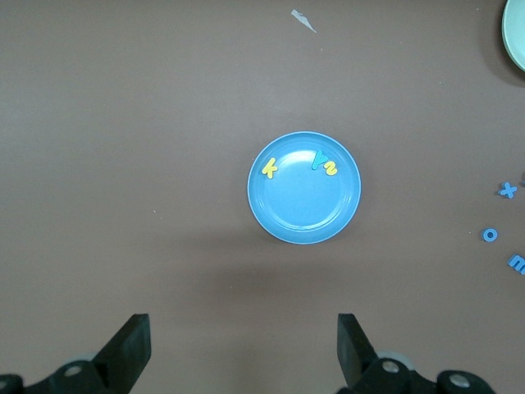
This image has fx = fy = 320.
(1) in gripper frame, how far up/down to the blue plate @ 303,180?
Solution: 6.3 centimetres up
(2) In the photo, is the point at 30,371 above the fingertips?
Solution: No
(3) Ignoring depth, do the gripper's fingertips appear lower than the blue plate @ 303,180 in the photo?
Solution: Yes
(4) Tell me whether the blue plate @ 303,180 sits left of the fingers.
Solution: No
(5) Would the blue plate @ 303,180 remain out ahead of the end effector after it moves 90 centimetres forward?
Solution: No
